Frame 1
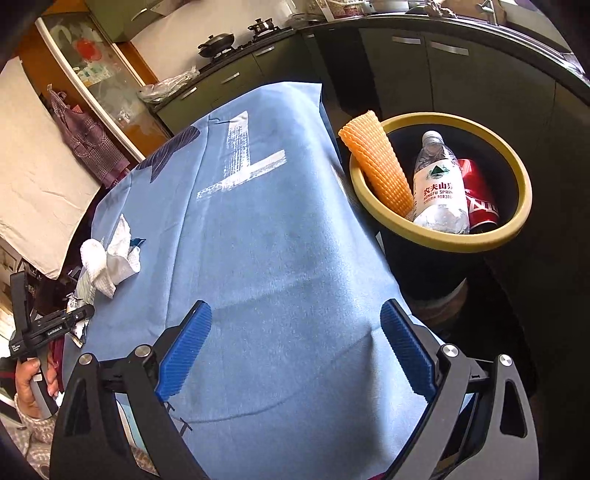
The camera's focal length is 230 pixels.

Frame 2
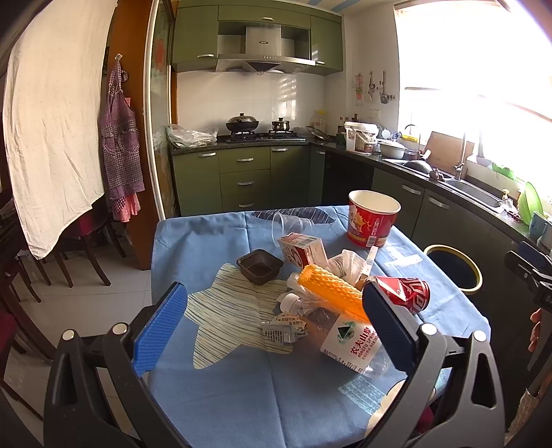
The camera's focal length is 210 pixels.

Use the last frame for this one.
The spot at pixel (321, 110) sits 2275 mm from the camera.
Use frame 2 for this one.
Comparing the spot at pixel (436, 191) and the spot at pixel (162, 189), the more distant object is the spot at pixel (162, 189).
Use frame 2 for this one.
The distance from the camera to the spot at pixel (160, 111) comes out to 1268 mm.
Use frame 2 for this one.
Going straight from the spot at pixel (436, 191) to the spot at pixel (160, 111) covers 1831 mm.
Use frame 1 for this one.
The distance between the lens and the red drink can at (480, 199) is 207 mm.
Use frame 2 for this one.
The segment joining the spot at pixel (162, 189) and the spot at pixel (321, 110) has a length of 2020 mm.
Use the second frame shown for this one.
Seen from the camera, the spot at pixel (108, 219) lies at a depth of 1290 mm.
